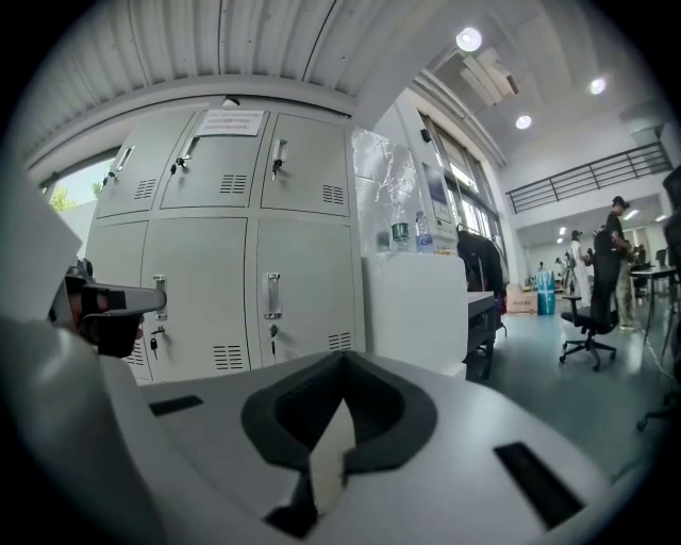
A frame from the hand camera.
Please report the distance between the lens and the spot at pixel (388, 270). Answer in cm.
Approximately 47 centimeters.
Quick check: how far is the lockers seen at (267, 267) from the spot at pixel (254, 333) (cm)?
Approximately 16 centimeters.
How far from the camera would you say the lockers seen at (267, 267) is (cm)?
Approximately 38 centimeters.
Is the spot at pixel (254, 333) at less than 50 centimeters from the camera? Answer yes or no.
Yes.
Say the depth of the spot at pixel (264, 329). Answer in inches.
Approximately 14 inches.
